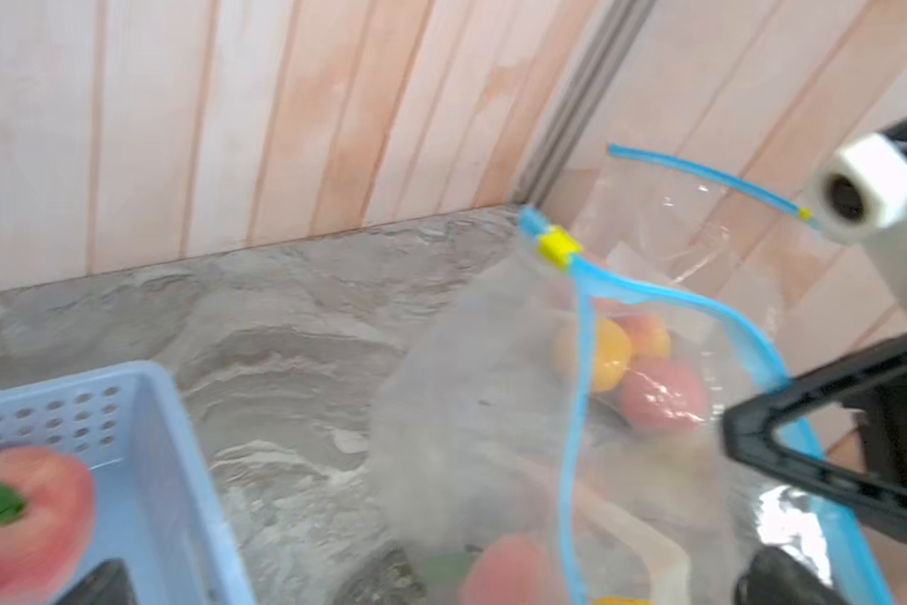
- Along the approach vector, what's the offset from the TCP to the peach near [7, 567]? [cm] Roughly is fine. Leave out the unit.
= 13
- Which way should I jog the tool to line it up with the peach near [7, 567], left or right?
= left
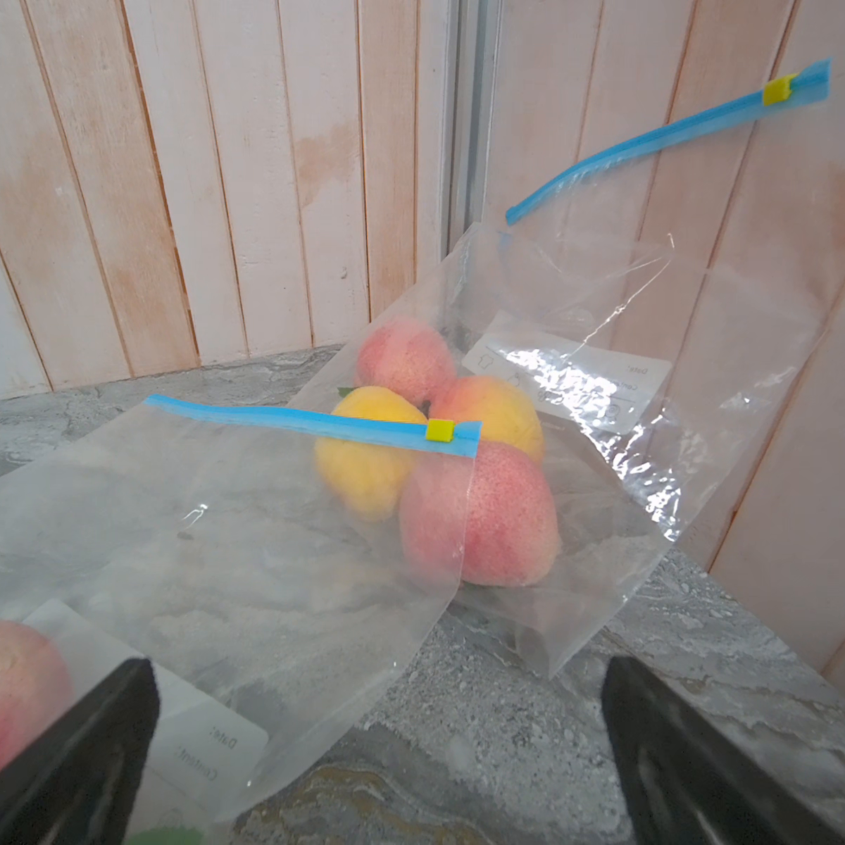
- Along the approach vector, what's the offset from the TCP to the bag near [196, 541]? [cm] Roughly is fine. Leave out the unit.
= 17
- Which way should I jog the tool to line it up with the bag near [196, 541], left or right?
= left
